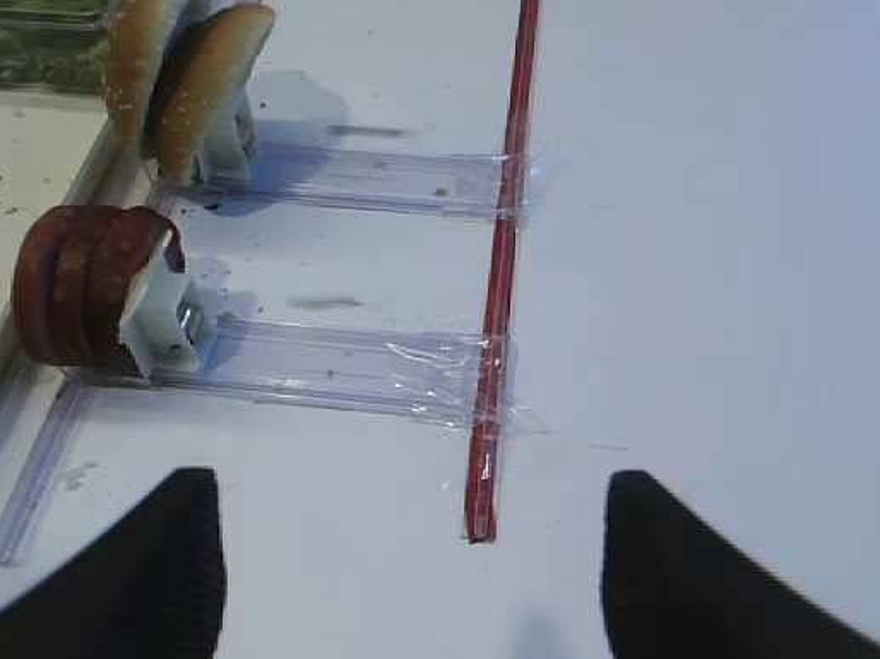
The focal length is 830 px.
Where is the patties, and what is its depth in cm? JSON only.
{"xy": [76, 284], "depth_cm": 30.1}
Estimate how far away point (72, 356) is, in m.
0.312
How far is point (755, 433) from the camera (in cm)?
31.8
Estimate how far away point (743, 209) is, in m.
0.387
